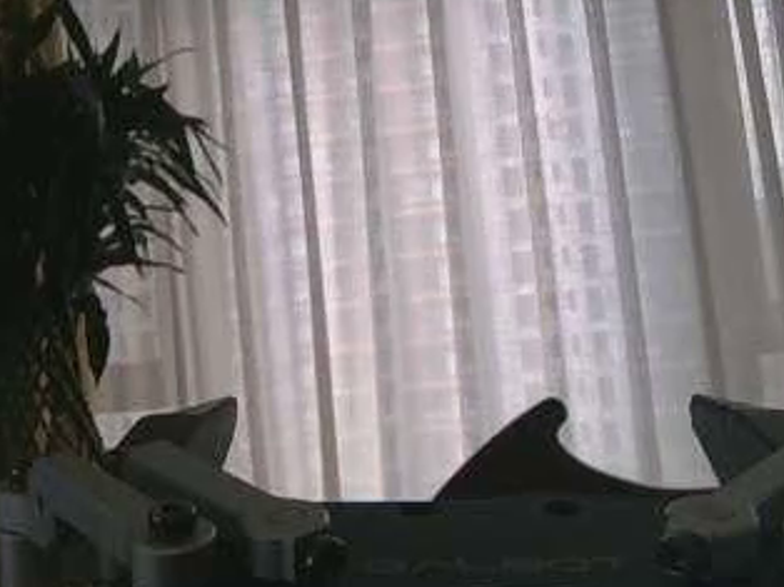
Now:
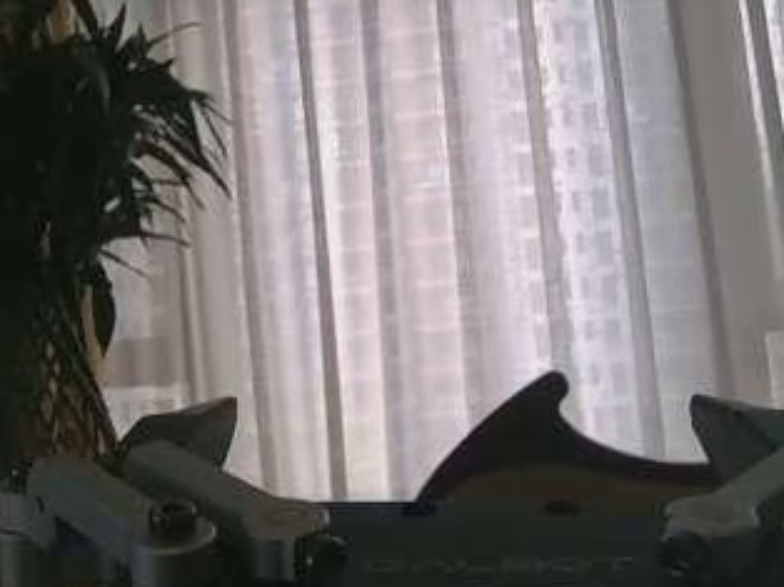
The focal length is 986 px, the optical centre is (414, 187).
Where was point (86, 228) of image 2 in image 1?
[80, 257]
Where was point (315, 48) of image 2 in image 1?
[304, 64]
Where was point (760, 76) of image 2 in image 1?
[751, 95]
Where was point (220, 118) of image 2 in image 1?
[214, 143]
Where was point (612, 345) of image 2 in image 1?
[603, 360]
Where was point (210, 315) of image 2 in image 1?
[203, 339]
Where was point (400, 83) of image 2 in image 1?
[389, 98]
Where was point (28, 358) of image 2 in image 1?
[21, 387]
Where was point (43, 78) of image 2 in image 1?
[37, 106]
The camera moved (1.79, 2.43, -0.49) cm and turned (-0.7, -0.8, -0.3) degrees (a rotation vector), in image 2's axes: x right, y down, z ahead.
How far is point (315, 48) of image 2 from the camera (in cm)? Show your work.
Match in image 1: (304, 64)
Lens distortion: small
Corrected for the turn = (304, 64) rotated by (0.7, 0.8, 0.3) degrees = (318, 51)
Disparity in x = 318 - 315 = 3 px, too small to triangulate
Estimated depth ≈ 249.7 cm
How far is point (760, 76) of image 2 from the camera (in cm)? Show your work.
Match in image 1: (751, 95)
Lens distortion: small
Corrected for the turn = (751, 95) rotated by (0.7, 0.8, 0.3) degrees = (767, 84)
Disparity in y = 84 - 76 = 8 px, too small to triangulate
Estimated depth ≈ 236.9 cm
